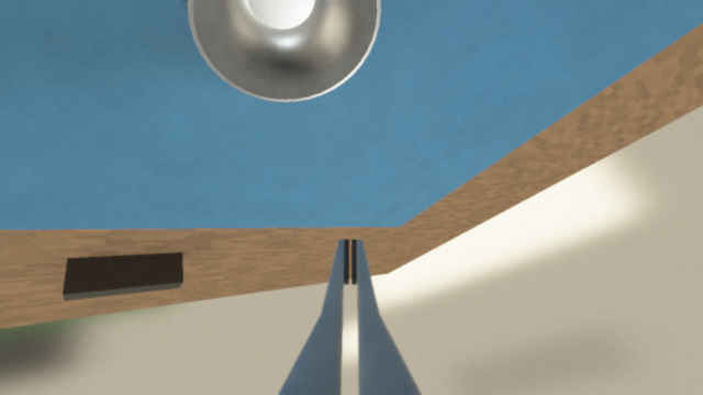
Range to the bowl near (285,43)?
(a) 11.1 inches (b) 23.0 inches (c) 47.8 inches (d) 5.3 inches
a
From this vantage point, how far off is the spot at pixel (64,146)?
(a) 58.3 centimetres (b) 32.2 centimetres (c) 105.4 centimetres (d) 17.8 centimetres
b
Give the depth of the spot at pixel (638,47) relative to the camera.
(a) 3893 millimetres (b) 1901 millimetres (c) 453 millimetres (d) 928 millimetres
c
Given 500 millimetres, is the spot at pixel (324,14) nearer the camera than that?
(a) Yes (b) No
a
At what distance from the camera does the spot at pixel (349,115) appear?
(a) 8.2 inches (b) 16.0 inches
b
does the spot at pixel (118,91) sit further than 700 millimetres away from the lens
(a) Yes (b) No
b
